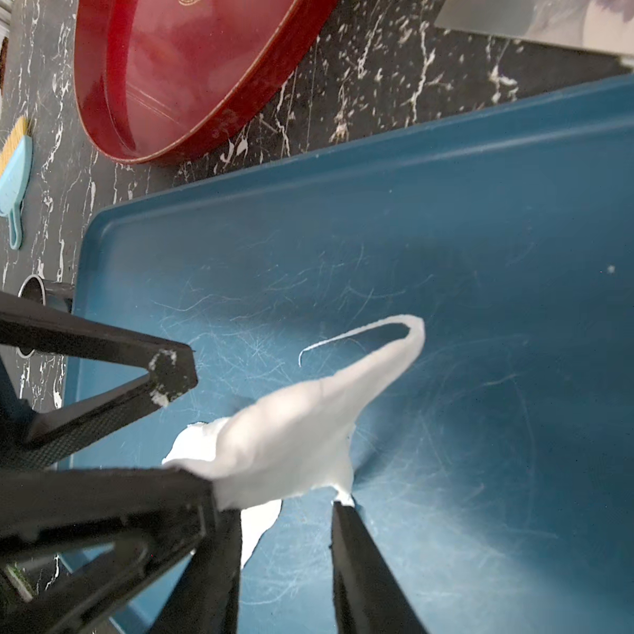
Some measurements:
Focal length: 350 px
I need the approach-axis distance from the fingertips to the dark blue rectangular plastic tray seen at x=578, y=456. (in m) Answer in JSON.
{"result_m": 0.018}
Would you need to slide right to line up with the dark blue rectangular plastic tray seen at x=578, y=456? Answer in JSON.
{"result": true}
